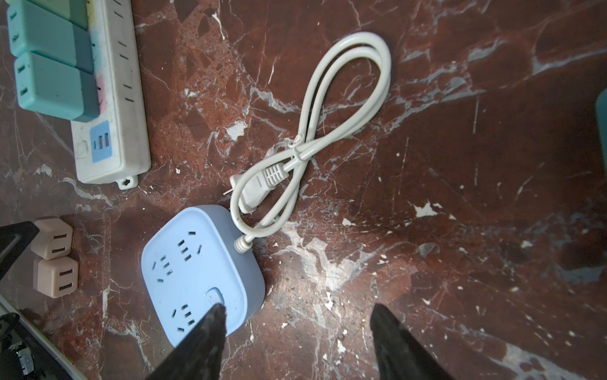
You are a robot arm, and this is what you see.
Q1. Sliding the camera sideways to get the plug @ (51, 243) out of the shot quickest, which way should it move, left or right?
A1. right

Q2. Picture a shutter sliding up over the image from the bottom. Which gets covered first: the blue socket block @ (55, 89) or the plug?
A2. the plug

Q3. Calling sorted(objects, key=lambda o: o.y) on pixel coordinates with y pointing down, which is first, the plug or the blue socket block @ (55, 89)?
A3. the blue socket block

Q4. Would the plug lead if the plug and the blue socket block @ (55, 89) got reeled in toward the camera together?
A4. no

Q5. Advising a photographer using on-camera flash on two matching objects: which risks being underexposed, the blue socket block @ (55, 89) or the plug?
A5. the plug

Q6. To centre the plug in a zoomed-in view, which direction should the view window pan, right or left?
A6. left

